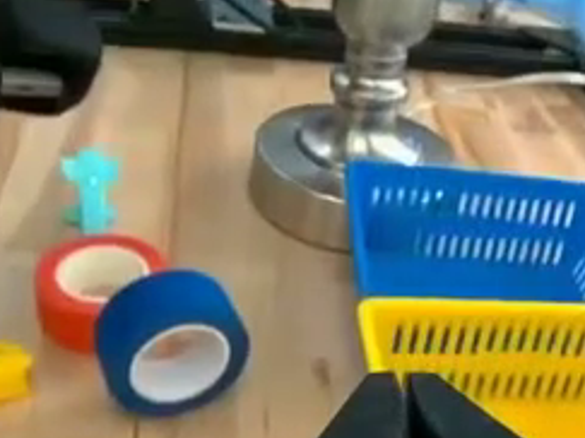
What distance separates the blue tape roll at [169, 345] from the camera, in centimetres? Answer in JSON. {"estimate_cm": 33.0}
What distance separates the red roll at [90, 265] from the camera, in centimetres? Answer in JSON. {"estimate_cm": 38.0}
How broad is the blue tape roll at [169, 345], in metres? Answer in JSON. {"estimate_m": 0.057}
